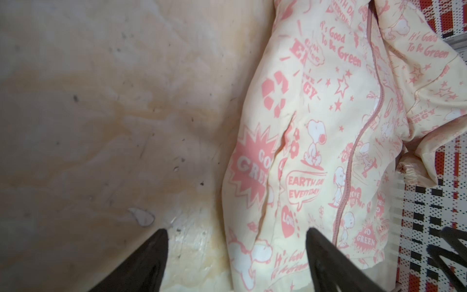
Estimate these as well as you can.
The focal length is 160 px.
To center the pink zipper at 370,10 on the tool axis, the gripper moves 10 inches right and 6 inches up.
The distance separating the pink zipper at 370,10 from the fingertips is 16 inches.
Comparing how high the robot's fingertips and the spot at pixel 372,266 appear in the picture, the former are higher.
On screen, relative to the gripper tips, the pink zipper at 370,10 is higher.
